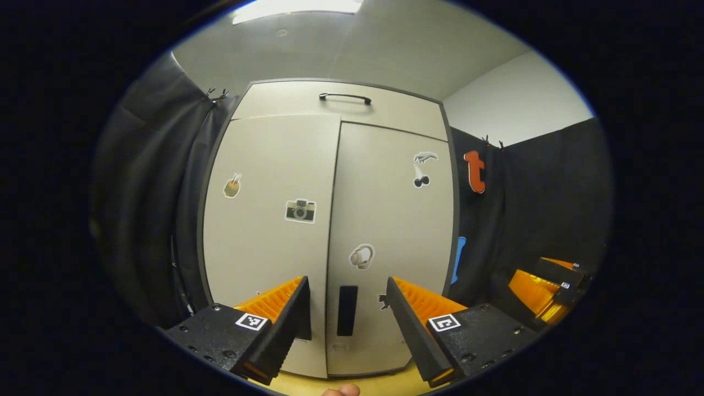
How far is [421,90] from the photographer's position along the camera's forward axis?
1422 millimetres

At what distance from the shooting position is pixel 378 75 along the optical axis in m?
1.25

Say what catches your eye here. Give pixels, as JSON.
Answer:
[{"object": "dark handle", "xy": [347, 310]}, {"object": "bar handle", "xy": [345, 95]}]

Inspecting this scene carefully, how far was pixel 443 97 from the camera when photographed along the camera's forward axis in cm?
146.6

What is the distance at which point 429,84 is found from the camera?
51.60 inches
